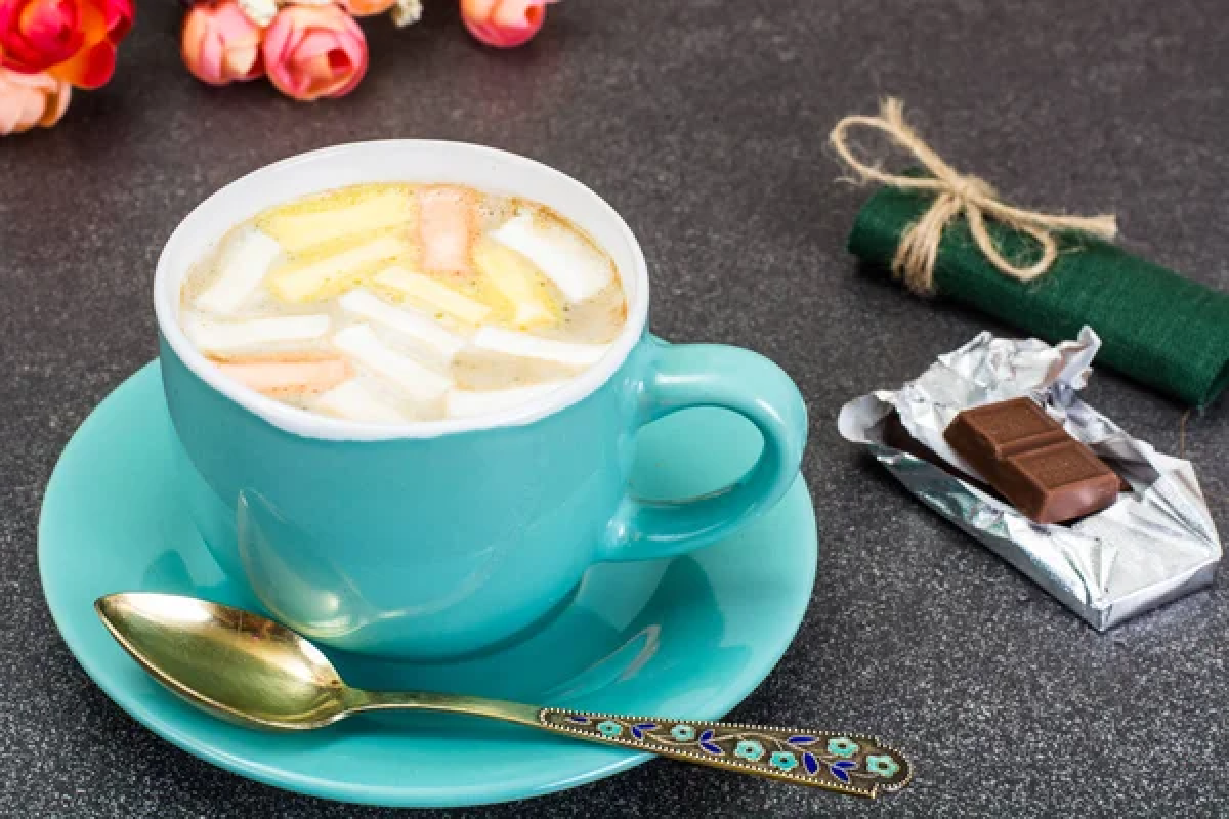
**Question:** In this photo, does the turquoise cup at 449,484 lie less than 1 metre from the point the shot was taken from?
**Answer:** Yes

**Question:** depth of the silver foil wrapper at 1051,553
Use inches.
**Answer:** I'd say 18.9 inches.

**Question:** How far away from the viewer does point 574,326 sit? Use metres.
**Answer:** Around 0.446 metres.

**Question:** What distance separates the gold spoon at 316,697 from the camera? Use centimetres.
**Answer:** About 41.7 centimetres from the camera.

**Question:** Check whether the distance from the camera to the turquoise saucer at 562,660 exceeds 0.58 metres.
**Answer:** No

